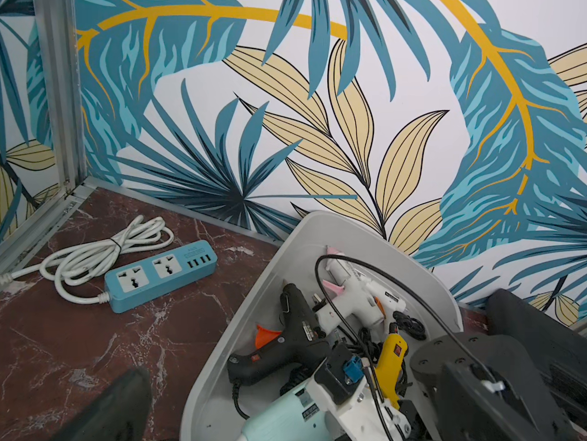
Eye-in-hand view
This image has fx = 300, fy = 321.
Input: How far ahead of the fingertips is the blue power strip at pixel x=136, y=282, measured along the gripper's pointing direction? Reply in plain English.
Output: The forward distance from the fingertips along the gripper's pointing direction to the blue power strip is 27.6 centimetres.
Input: Check: the blue power strip lies to the left of the end effector?
Output: yes
